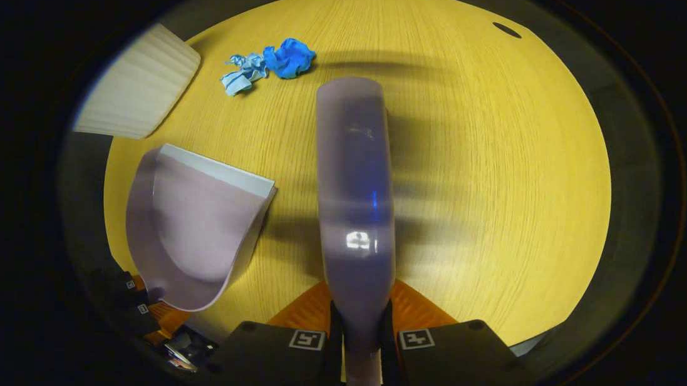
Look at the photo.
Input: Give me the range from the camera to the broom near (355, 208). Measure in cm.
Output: 8.4cm.
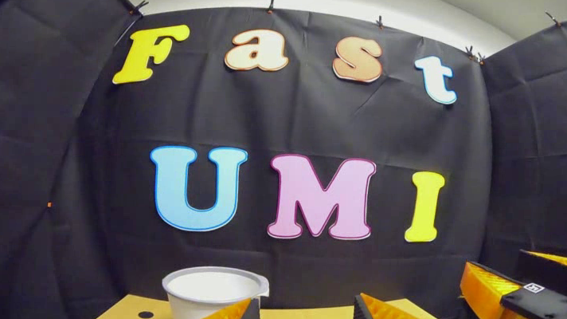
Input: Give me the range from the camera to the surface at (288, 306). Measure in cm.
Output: 72.3cm.
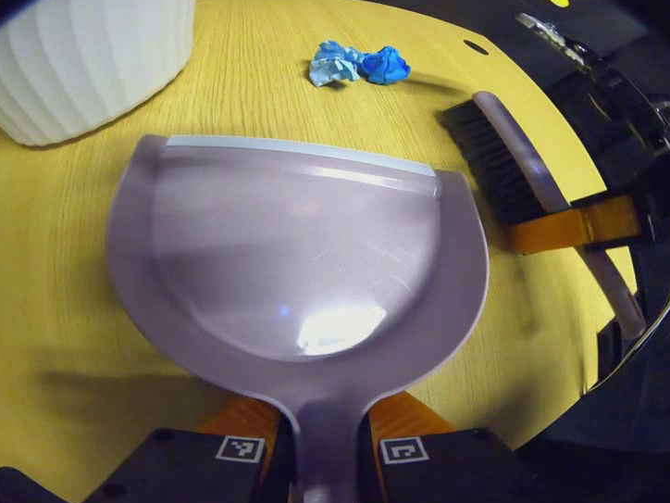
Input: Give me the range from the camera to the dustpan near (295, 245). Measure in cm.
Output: 15.3cm.
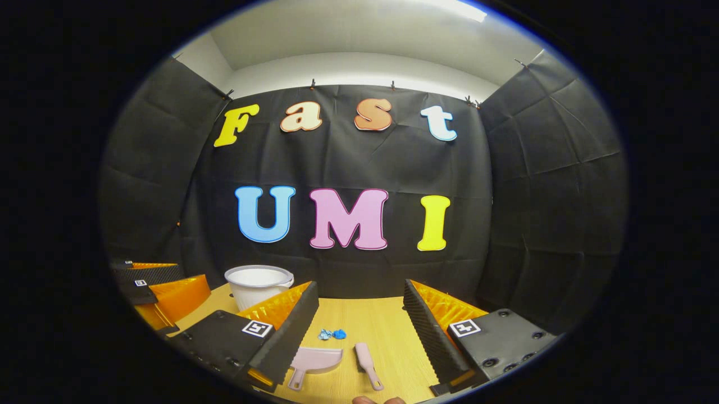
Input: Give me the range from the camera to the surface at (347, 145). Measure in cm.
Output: 84.2cm.
